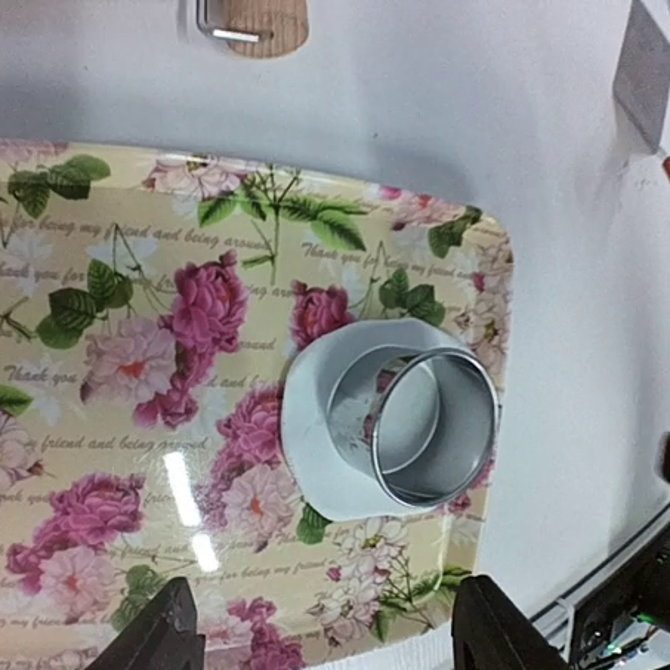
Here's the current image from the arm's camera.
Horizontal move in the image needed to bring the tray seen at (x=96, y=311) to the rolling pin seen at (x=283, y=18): right.
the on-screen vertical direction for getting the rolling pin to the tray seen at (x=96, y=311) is down
